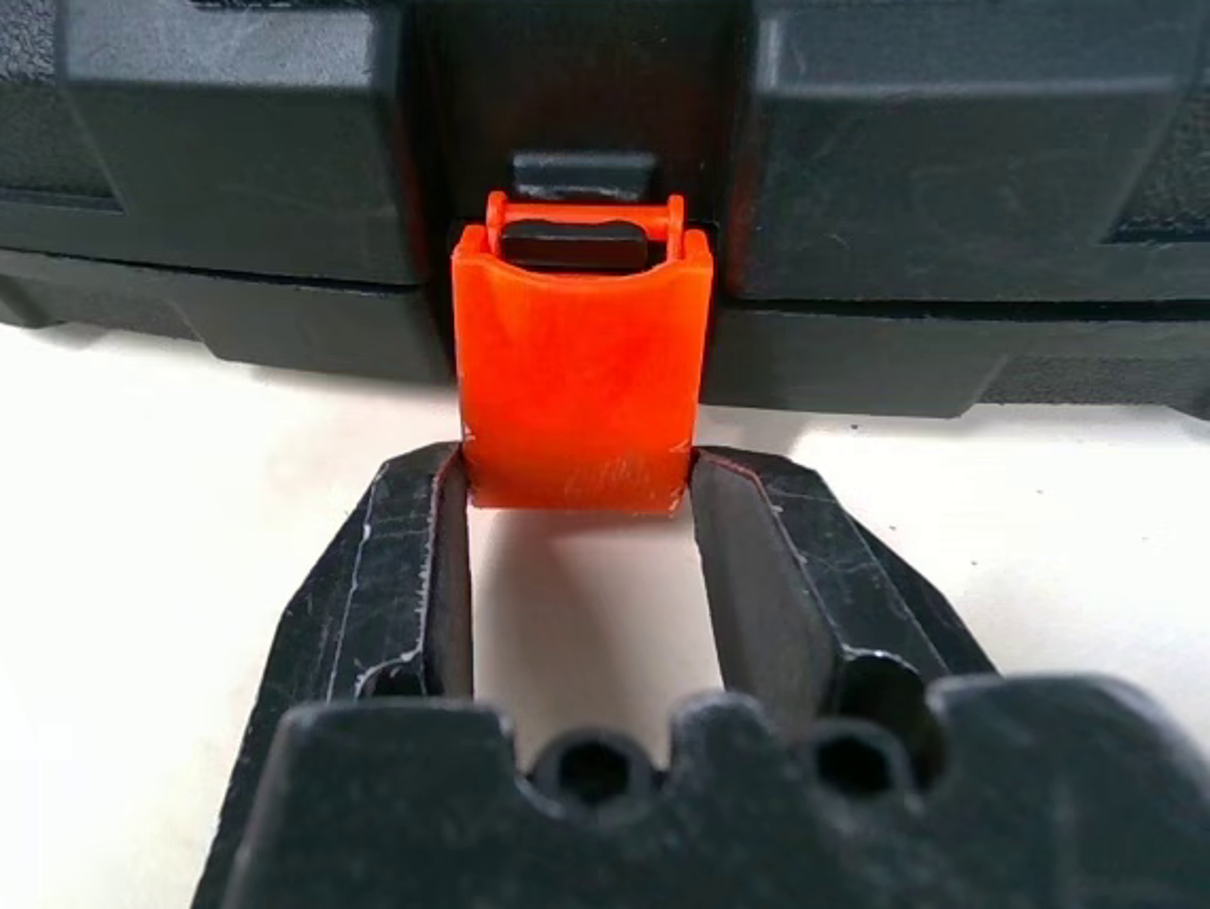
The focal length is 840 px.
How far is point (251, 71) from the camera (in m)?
0.080
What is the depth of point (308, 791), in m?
0.057
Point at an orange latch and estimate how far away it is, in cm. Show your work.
Position in the image: (580, 359)
Edges: (458, 351), (702, 354)
Apparent span = √((702 - 458)² + (354 - 351)²) = 244 px
True span ≈ 2.8 cm
Depth = focal length · true span / apparent span = 840 · 2.8 / 244 = 9.6 cm
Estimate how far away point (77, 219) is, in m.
0.103
